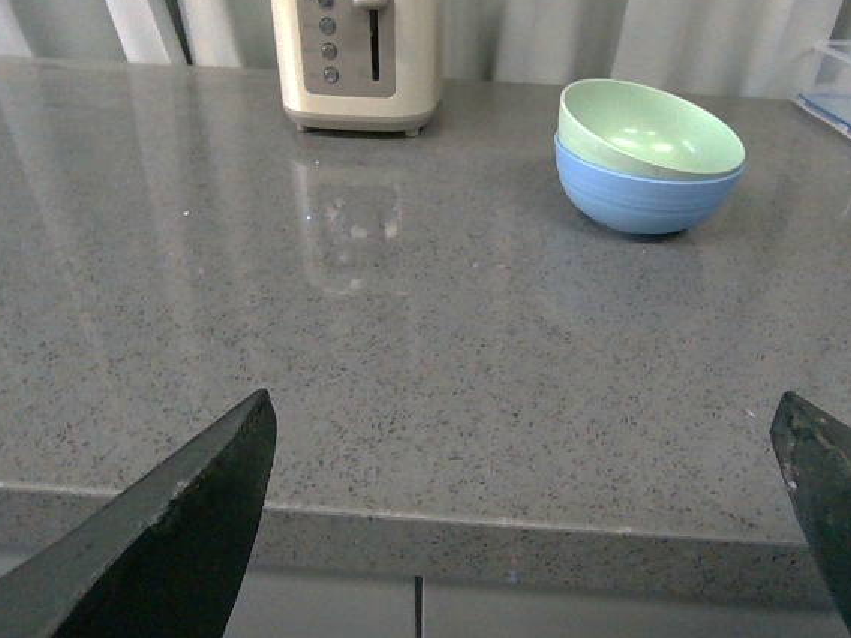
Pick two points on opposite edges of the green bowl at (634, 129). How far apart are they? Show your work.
Physical span: about 13.2 cm
Edge pixels: (560, 111), (743, 156)
Span in pixels = sqrt((743 - 560)^2 + (156 - 111)^2) = 188 px
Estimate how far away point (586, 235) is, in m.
0.425
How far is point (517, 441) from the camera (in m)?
0.261
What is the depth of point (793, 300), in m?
0.367
